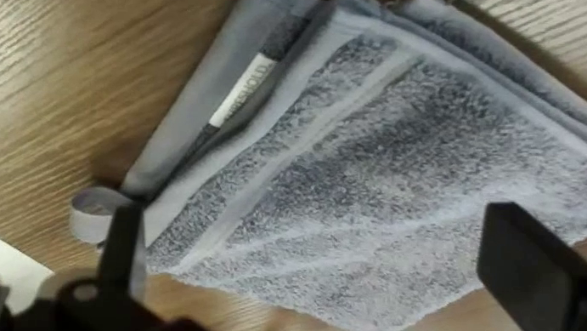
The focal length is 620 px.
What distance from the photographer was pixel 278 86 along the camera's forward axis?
0.220 meters

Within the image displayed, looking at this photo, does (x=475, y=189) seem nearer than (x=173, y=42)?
No

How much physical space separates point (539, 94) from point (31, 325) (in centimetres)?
18.8

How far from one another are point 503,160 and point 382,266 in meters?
0.098

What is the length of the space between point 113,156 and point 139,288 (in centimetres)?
13.4

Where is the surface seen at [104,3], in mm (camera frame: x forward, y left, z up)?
(203, 63, 55)

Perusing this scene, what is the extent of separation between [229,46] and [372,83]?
51 mm

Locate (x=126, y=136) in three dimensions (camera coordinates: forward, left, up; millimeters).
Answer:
(252, 69, 12)

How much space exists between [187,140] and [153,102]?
20 mm

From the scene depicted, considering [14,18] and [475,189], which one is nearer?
[14,18]

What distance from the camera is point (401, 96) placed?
22.5 centimetres

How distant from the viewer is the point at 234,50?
21.4 centimetres

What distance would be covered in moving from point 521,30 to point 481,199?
0.224 ft

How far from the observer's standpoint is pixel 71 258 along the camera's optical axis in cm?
32.2

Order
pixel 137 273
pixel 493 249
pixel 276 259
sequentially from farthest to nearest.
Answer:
1. pixel 276 259
2. pixel 493 249
3. pixel 137 273

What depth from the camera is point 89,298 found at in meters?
0.108

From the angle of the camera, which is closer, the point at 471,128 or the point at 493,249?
the point at 493,249

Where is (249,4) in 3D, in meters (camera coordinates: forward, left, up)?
(0.204, 0.015, 0.053)

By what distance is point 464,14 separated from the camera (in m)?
0.212

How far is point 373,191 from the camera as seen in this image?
0.838ft

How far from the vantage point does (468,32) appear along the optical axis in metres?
0.216

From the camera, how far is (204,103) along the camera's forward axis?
0.231 meters

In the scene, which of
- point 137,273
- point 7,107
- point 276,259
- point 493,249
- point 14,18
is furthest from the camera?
point 276,259
